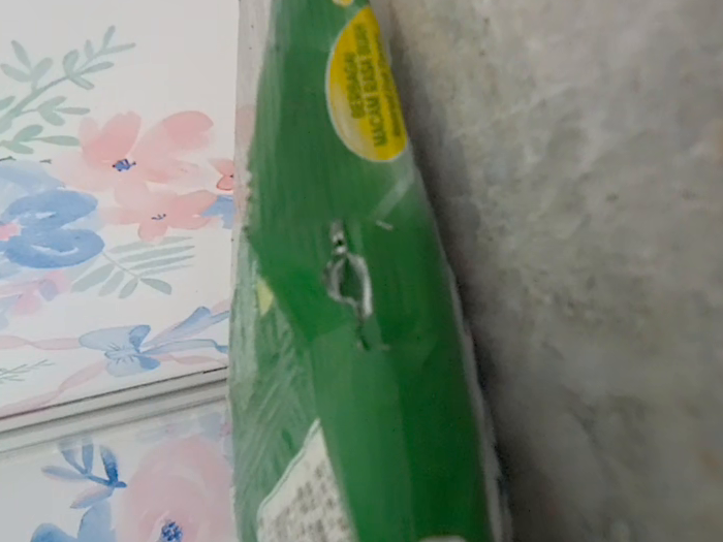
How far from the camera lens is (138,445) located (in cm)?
82.9

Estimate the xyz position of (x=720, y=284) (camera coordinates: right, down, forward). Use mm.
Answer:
(30, 1, 56)

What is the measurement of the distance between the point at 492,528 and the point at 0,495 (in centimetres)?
83.4

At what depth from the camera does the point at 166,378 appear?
82.2 cm

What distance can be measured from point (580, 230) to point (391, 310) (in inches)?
1.03

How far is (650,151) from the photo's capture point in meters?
0.06

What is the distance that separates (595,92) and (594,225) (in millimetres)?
13

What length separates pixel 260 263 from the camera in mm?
110

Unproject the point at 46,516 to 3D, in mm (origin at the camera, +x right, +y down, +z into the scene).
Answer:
(-329, 243, 788)

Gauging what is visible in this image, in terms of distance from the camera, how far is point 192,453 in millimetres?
834

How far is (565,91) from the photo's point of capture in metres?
0.07

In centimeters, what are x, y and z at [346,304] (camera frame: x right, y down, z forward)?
(-0.2, 0.4, 9.3)

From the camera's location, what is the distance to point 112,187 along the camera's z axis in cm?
45.3

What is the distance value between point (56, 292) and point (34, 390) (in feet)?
0.75

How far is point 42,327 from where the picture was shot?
2.031ft

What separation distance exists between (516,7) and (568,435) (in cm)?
4.9

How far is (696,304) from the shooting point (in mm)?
59

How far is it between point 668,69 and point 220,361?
79.5 cm
